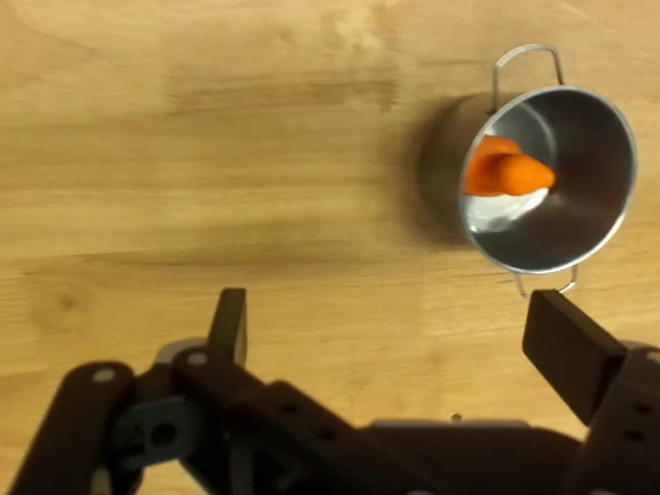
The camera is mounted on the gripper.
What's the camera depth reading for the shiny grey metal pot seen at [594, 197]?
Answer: 31.4 centimetres.
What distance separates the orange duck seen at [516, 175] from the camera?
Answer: 28.1 centimetres.
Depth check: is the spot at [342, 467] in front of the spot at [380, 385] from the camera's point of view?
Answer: Yes.
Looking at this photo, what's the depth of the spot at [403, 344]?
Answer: 37.4 centimetres.
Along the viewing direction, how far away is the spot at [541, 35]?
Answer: 32.4 centimetres.
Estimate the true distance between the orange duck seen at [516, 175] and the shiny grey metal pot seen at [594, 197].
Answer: 6.5 centimetres.
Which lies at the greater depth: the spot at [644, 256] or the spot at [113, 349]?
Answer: The spot at [644, 256].
